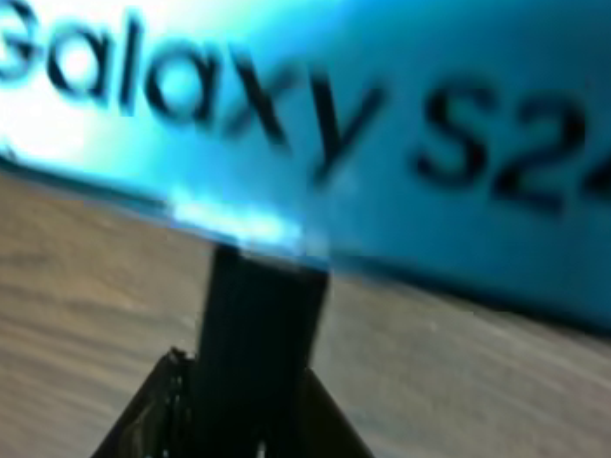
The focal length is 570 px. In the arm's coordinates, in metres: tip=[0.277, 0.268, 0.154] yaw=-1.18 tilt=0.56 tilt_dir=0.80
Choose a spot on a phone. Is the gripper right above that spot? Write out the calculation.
Phone: at (430, 77)
Where the gripper would land: (244, 384)
Error right in the image ≈ 0.028 m
Error up in the image ≈ 0.039 m
Image right, in the arm's axes = (cos(yaw), sin(yaw)) = (cos(-1.18), sin(-1.18)) = (0.381, -0.925)
Image up, in the arm's axes = (-sin(yaw), cos(yaw)) = (0.925, 0.381)
Move = error right × image right + error up × image up = 0.028 × (0.381, -0.925) + 0.039 × (0.925, 0.381) = (0.047, -0.011) m
New position = tip + move = (0.277, 0.268) + (0.047, -0.011) = (0.324, 0.257) m
Distance to move = √(0.047² + (-0.011)²) = 0.048 m
Lined up (within 0.02 m)? 0.048 ≥ 0.02, so no
